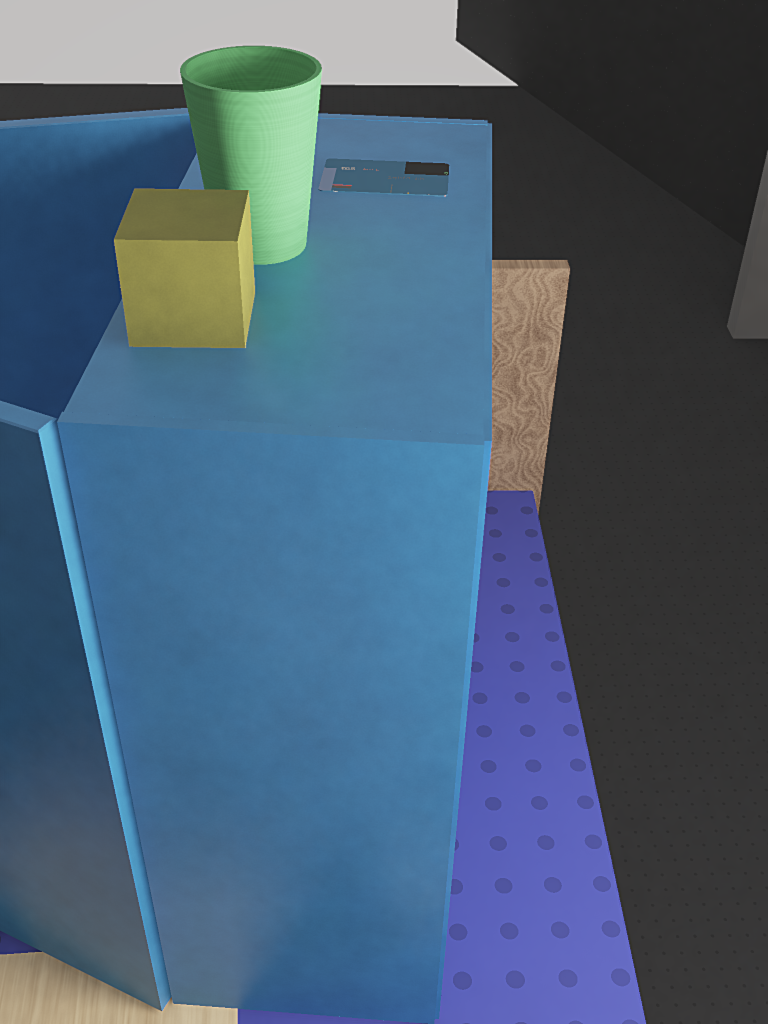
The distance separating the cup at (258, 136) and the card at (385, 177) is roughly 6.8 inches.
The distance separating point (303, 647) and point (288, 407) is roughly 5.7 inches.
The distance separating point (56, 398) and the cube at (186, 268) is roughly 17.9 inches.
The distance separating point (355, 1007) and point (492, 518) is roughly 25.0 inches.
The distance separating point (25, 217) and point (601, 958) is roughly 29.5 inches.
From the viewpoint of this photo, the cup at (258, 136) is 24.6 inches away.
